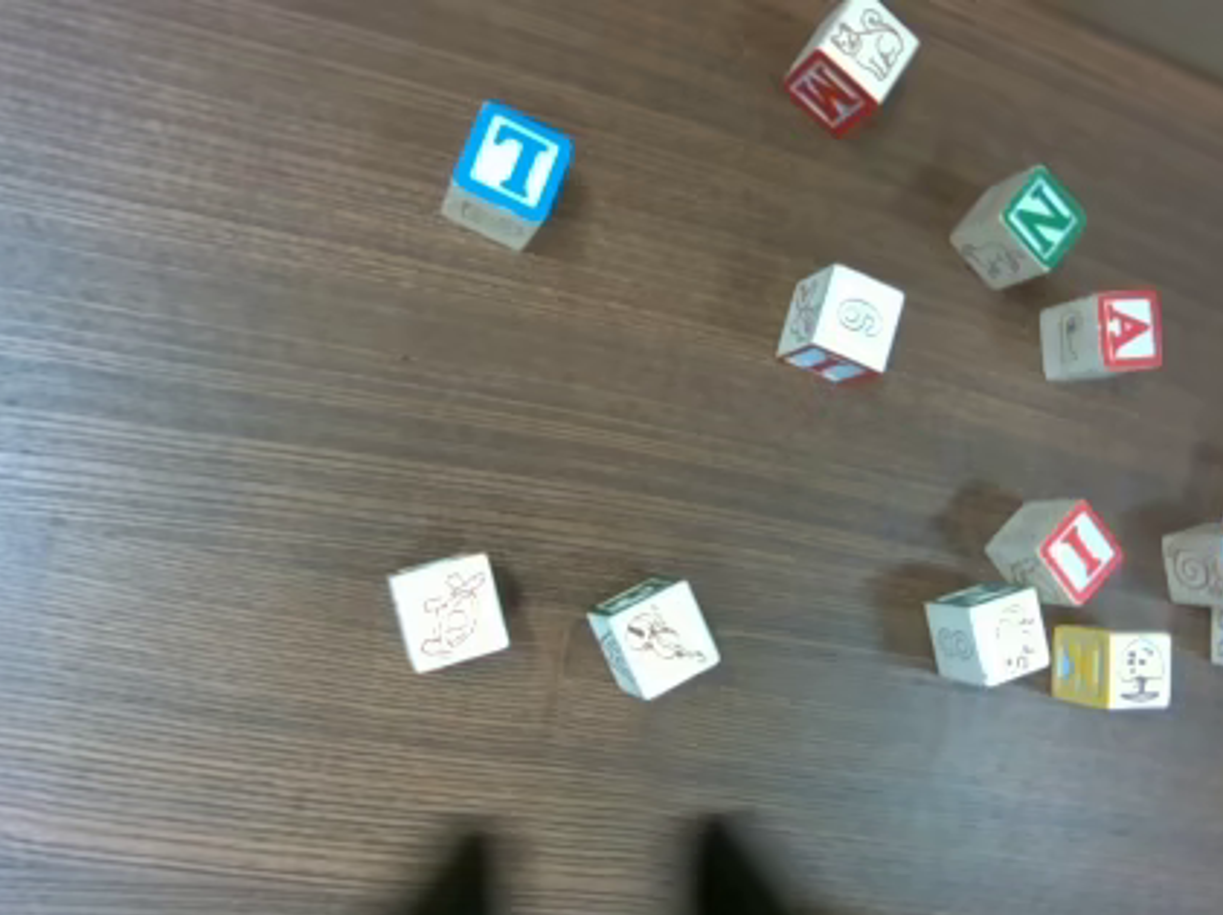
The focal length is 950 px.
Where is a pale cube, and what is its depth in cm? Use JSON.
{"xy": [983, 620], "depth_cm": 33.9}
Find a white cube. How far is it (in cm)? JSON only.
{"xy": [445, 596], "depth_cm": 28.6}
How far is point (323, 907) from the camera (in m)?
0.30
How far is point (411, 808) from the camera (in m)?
0.31
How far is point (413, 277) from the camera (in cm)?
31.4
